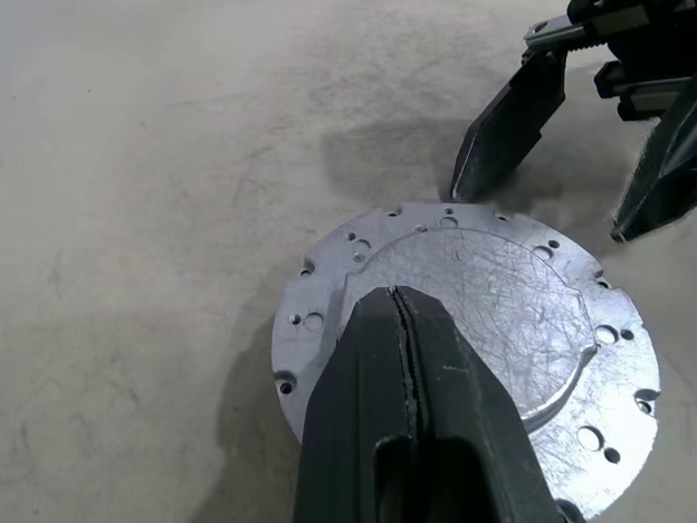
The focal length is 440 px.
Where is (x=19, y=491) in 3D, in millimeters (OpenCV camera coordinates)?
(-83, 58, 109)

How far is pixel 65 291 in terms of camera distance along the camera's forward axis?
0.149 meters

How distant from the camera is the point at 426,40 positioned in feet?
0.870

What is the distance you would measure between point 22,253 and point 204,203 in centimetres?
6.8

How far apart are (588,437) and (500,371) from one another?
0.021m

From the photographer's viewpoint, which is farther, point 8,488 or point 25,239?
point 25,239

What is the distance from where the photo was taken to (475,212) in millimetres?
131

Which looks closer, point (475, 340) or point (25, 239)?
point (475, 340)

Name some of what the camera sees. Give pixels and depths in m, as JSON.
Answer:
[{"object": "lid", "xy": [474, 329], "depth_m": 0.103}]

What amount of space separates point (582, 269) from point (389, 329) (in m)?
0.066

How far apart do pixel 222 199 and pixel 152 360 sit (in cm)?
7.2

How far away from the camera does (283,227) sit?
169mm

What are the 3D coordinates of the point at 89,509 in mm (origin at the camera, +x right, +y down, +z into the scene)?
(-64, 61, 107)

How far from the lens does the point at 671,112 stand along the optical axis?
12.4 cm

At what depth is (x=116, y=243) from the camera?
6.41 inches

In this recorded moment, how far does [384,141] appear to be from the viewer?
0.203 m

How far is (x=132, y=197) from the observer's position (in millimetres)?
179

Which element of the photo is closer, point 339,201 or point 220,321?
point 220,321
